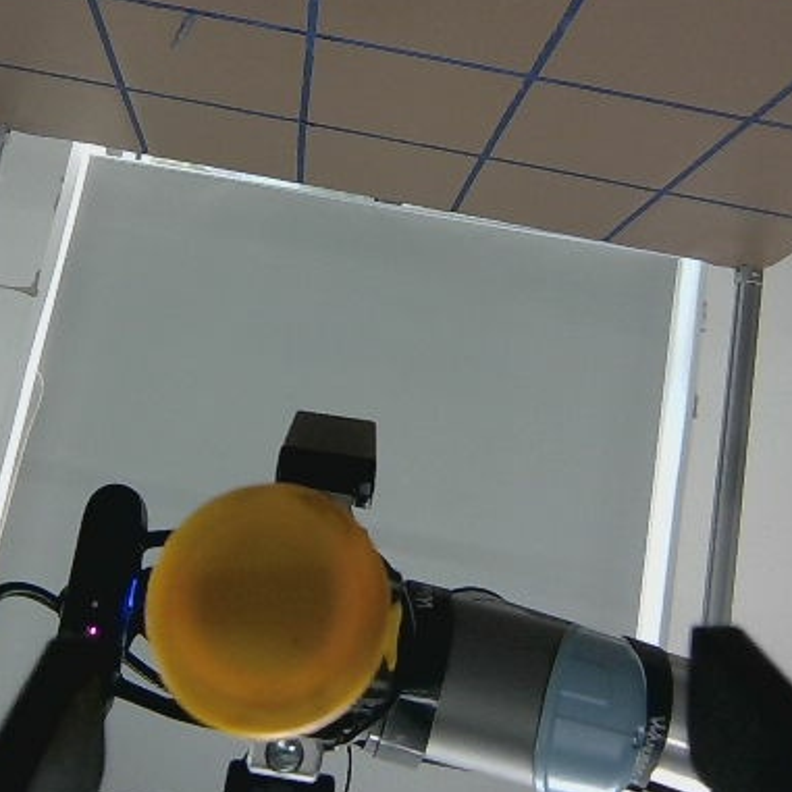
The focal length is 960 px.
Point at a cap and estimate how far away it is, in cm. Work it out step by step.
Position in the image: (269, 595)
Edge pixels: (238, 492), (301, 733)
Apparent size = sqrt((301 - 238)**2 + (733 - 492)**2) = 249 px
Actual size ~ 3.9 cm
Depth = focal length * actual size / apparent size = 960 * 3.9 / 249 = 15.0 cm
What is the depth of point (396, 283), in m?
2.475
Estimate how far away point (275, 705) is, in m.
0.153
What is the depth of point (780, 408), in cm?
241.4
